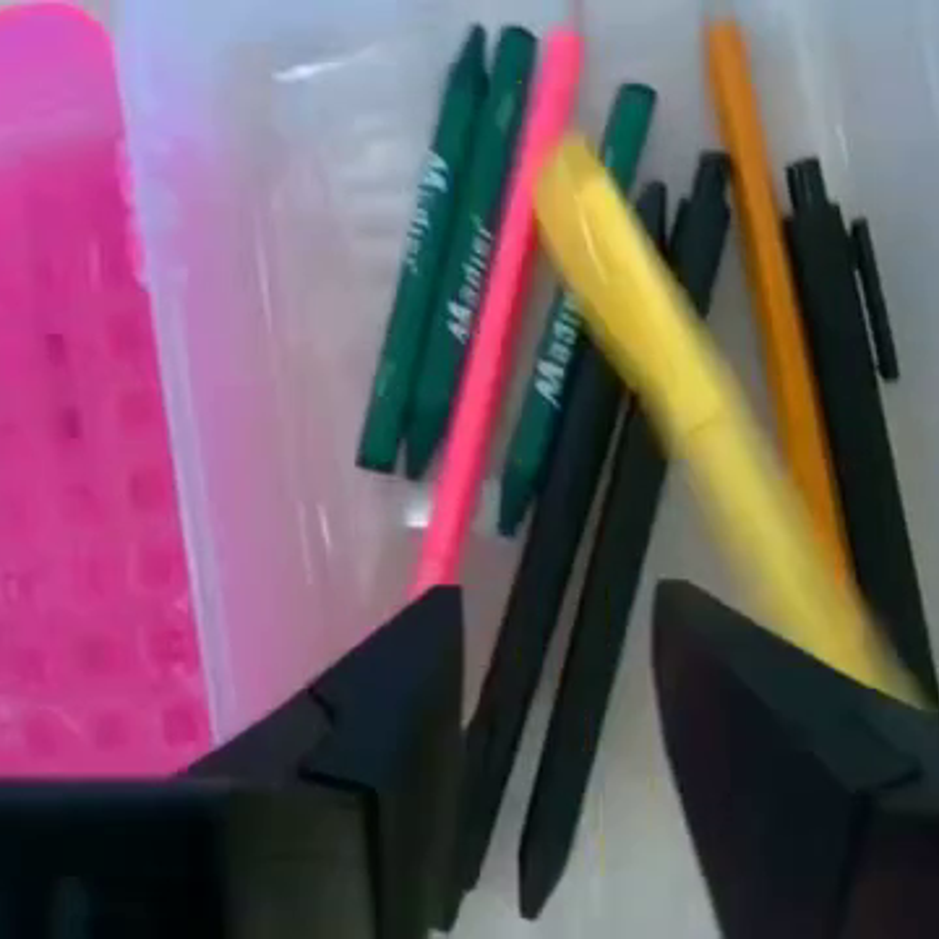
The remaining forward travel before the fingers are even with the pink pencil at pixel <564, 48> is 0.083 metres.
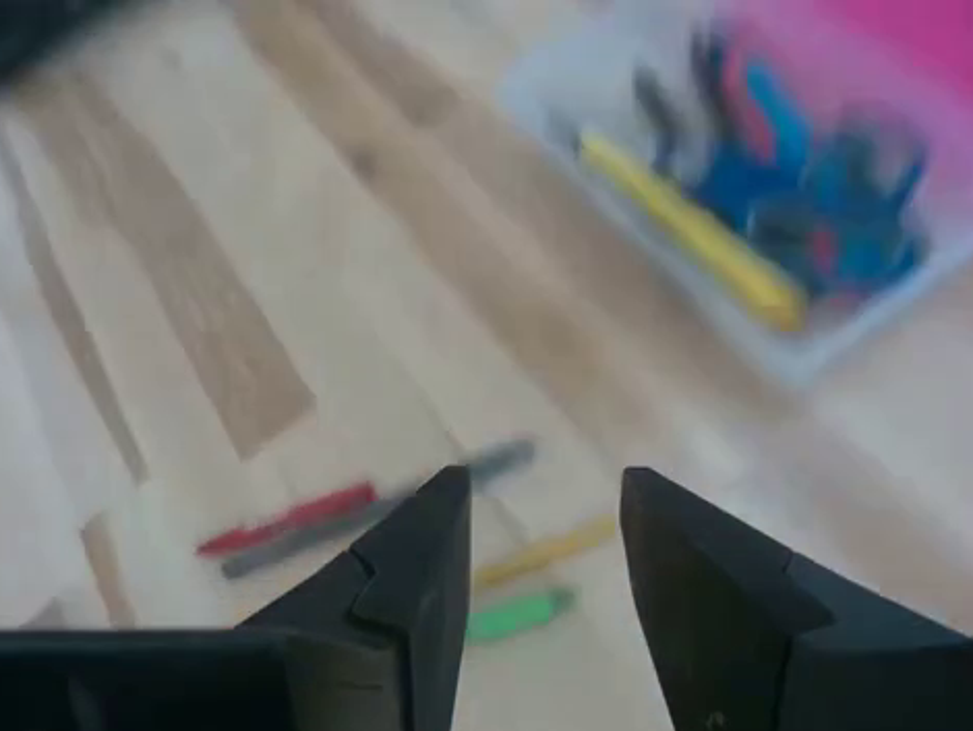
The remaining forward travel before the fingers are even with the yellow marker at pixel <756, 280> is 0.187 metres.
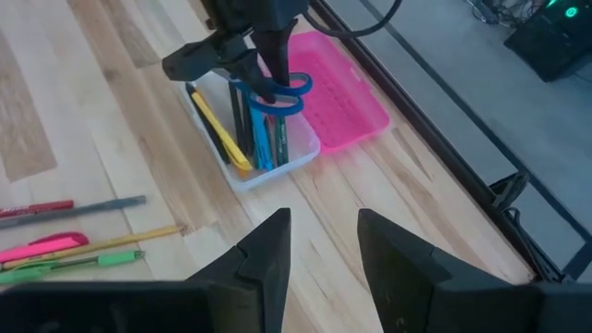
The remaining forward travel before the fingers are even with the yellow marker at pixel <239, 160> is 0.270 metres.
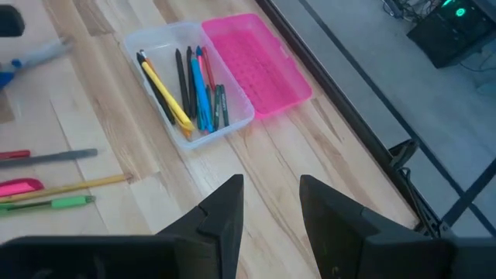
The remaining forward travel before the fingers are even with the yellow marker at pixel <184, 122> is 0.269 metres.
